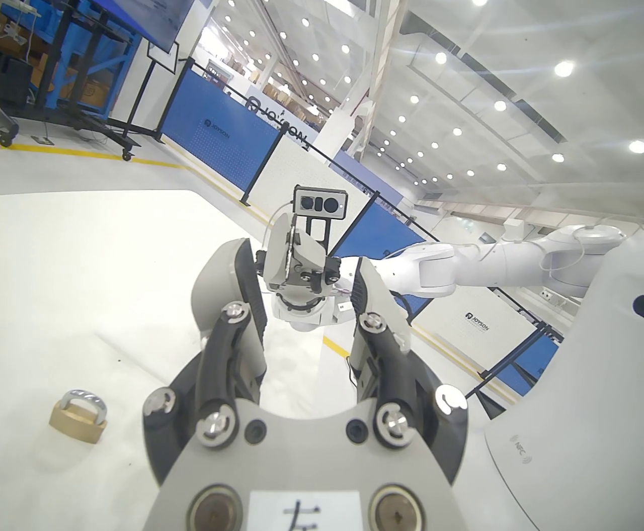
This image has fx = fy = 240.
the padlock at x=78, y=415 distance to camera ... 0.191 m.
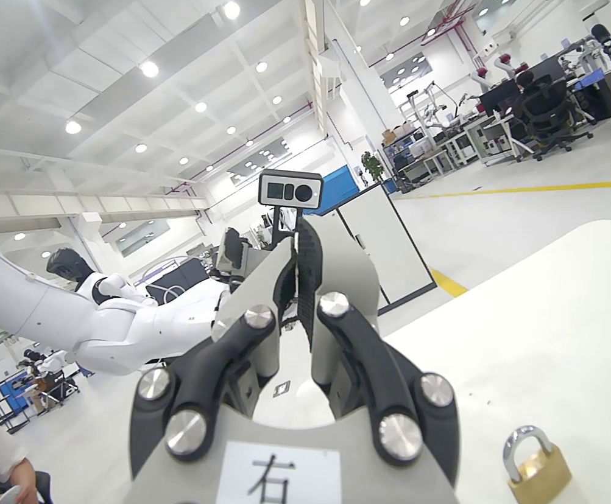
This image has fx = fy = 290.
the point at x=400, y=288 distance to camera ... 2.373 m.
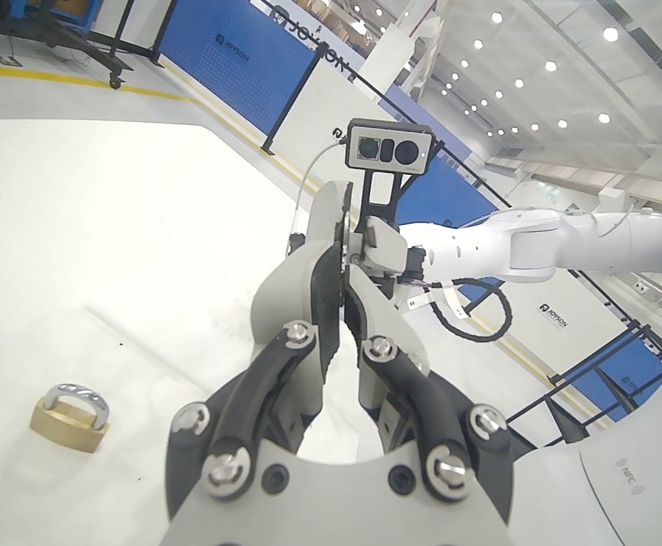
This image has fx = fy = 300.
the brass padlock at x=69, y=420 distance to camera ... 0.188 m.
